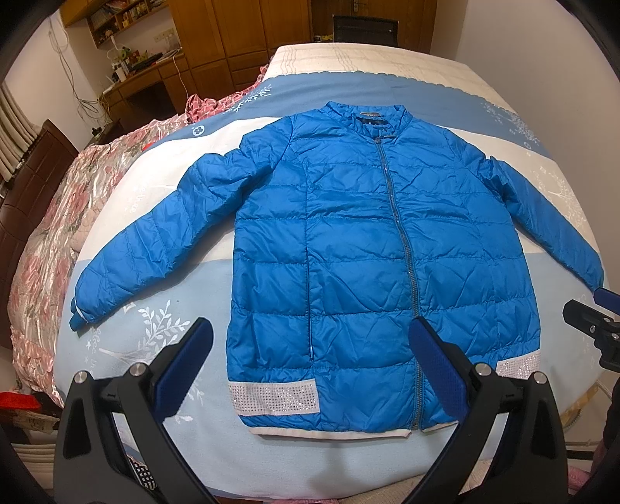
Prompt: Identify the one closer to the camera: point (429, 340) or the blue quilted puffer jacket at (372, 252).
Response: point (429, 340)

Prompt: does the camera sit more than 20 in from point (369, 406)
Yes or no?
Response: no

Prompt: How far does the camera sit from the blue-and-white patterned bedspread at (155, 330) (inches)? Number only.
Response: 11.4

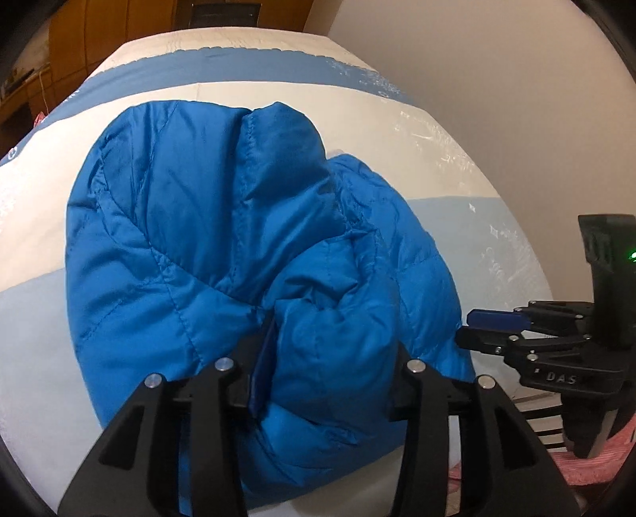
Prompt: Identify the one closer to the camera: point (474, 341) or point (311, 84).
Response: point (474, 341)

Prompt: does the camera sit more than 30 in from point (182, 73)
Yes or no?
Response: no

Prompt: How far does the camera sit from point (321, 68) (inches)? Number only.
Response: 20.7

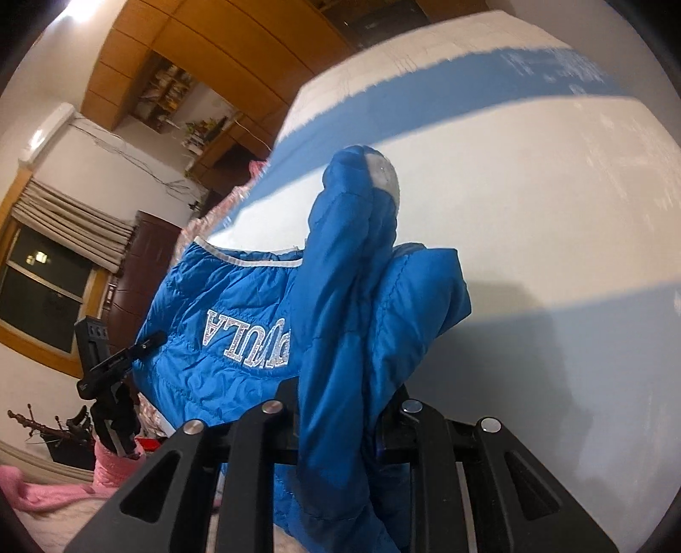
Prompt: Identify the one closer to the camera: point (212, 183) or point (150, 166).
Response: point (150, 166)

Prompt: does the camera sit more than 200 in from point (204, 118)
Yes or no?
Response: no

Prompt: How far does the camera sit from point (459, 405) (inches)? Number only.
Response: 8.4

